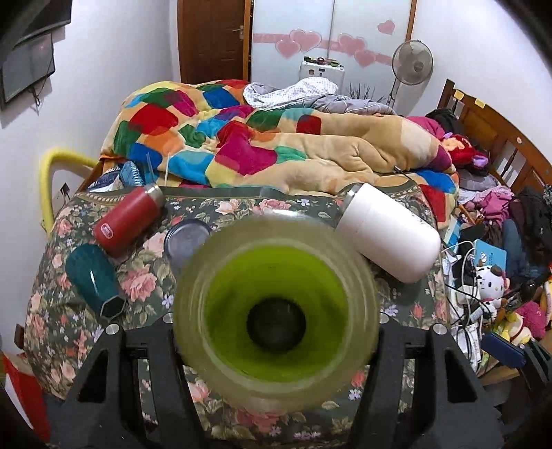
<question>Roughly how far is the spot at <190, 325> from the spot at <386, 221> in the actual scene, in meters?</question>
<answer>0.23</answer>
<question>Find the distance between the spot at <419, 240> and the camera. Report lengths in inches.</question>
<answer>8</answer>
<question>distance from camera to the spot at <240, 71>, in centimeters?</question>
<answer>208</answer>
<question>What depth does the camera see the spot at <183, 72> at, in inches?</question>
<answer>80</answer>
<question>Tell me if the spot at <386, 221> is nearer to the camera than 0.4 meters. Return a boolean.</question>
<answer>True</answer>
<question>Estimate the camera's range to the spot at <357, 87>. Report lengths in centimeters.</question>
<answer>168</answer>
